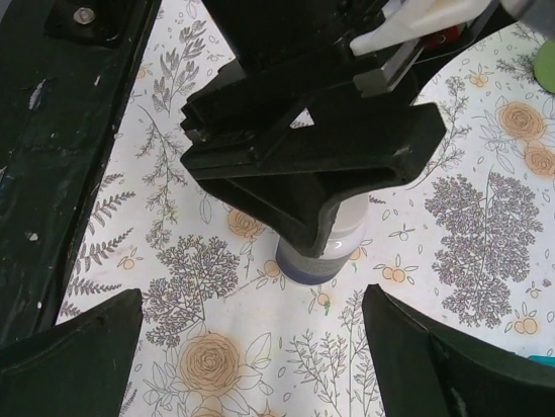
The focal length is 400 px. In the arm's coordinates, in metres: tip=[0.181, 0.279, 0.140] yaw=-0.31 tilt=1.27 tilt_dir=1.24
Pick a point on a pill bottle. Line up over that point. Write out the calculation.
Pill bottle: at (306, 270)
Spot straight below the gripper: (245, 348)
Error right in the image ≈ 0.037 m
Error up in the image ≈ 0.043 m
Image right, in the arm's axes = (cos(yaw), sin(yaw)) = (cos(-0.31), sin(-0.31)) = (0.952, -0.305)
Image up, in the arm's axes = (-sin(yaw), cos(yaw)) = (0.305, 0.952)
Move = error right × image right + error up × image up = 0.037 × (0.952, -0.305) + 0.043 × (0.305, 0.952) = (0.048, 0.030) m
Goal = tip + move = (0.181, 0.279) + (0.048, 0.030) = (0.229, 0.309) m
Length of the move = √(0.048² + 0.030²) = 0.057 m
Already lined up (within 0.02 m)? 0.057 ≥ 0.02, so no
